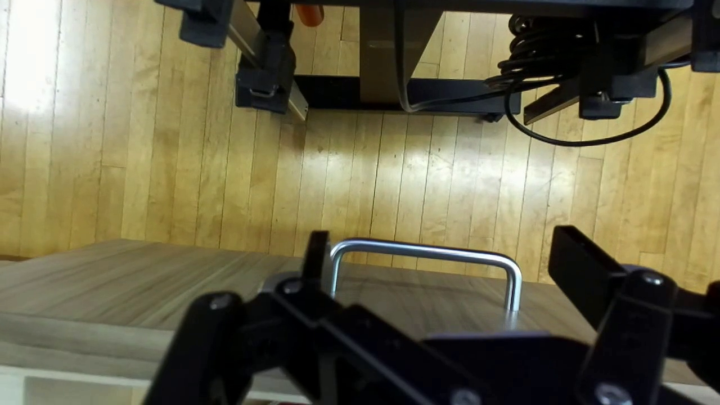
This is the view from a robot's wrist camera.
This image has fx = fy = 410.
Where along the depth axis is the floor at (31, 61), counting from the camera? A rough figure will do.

94 centimeters or so.

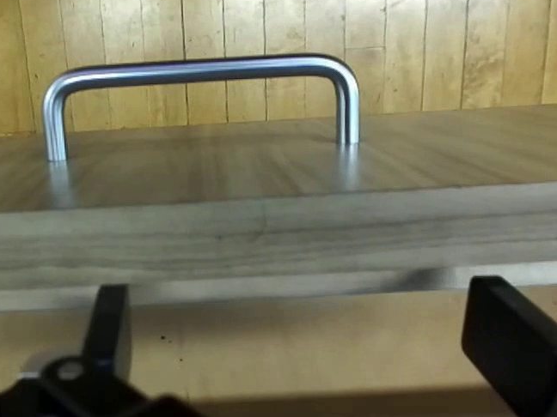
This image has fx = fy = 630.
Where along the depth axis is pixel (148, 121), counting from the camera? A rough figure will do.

93 centimeters or so.

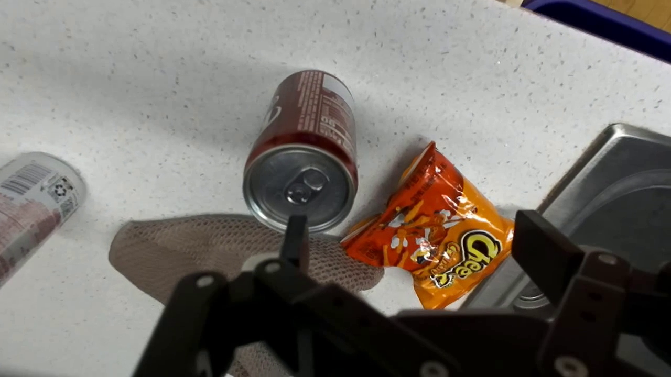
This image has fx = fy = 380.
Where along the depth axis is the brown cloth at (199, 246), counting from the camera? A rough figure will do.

32 centimeters or so.

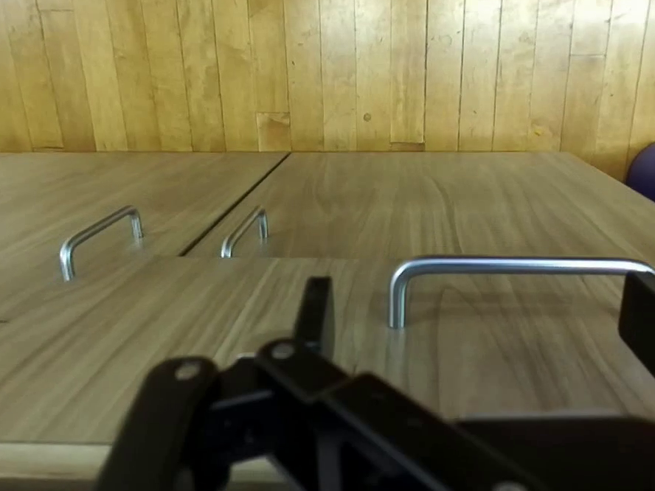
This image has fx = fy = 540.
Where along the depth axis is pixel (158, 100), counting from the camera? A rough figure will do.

95 centimeters or so.

